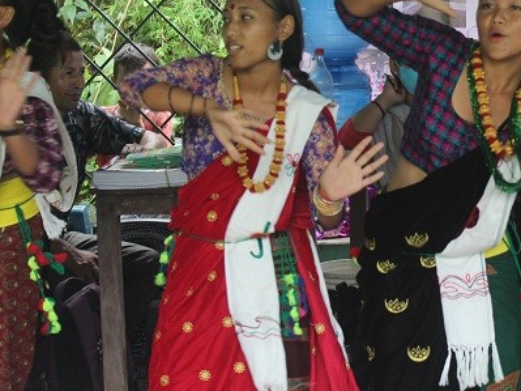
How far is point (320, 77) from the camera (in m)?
4.95
